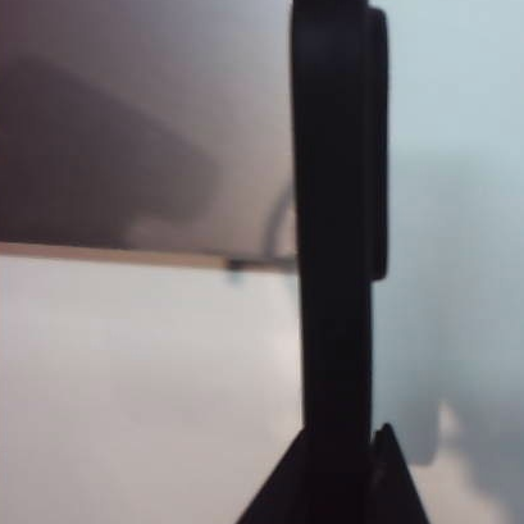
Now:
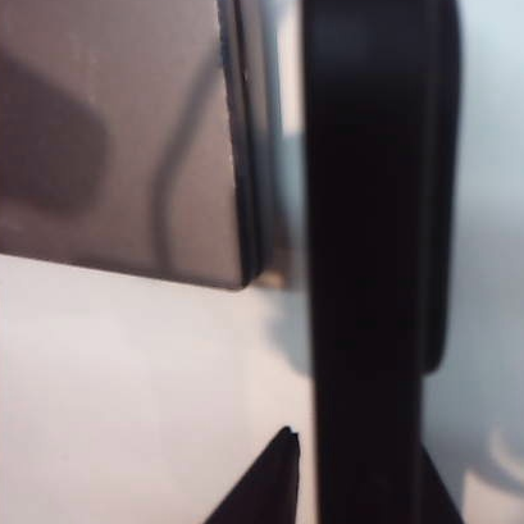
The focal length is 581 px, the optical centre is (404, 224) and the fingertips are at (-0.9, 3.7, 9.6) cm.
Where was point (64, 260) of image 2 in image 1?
[183, 253]
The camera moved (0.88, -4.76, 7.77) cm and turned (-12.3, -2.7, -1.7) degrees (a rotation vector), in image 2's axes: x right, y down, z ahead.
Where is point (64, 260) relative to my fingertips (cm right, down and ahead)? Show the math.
Match in image 1: (183, 253)
Lens distortion: small
Corrected for the turn = (183, 253) rotated by (12.3, 2.7, 1.7) degrees = (212, 122)
Disparity in x = 212 − 64 = 148 px
Pixels from centre = 212 − 404 = -192 px
Depth = (focal length × move right − pixels from centre × move ahead) / disparity = (581 × 0.88 − (-192) × 7.77) / 148 = (511.28 − (-1491.84)) / 148 = 2003.12 / 148 = 13.5 cm
Right of the camera = (x − centre x) × depth / focal length = (64 − 404) × 13.5 / 581 = -7.9 cm
Down from the camera = (y − centre y) × depth / focal length = (260 − 224) × 13.5 / 581 = 0.8 cm
Offset = (right, down, depth) − fingertips = (-7.9, 0.8, 13.5) − (-0.9, 3.7, 9.6) = (-7.0, -2.9, 3.9) cm
Between the fingers? no
